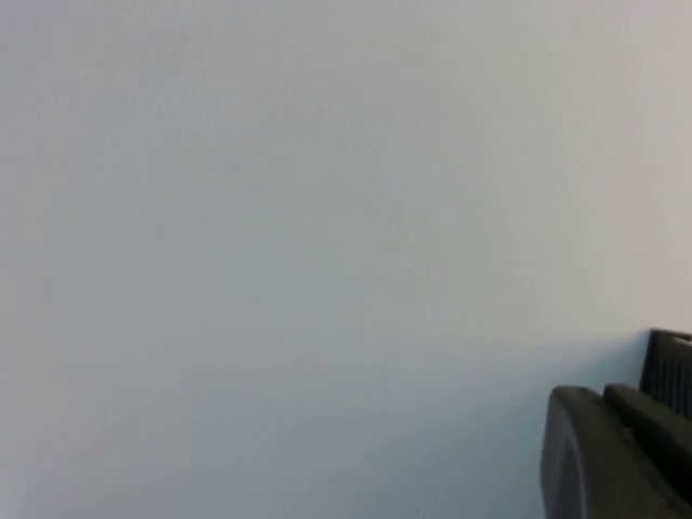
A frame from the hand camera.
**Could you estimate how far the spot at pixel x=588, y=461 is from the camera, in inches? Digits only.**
3.3

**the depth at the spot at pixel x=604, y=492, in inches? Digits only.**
3.0

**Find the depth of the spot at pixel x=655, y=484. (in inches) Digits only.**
3.1

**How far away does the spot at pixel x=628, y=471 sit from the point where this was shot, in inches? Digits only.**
3.2

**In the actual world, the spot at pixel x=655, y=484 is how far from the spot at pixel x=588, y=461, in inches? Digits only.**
0.3

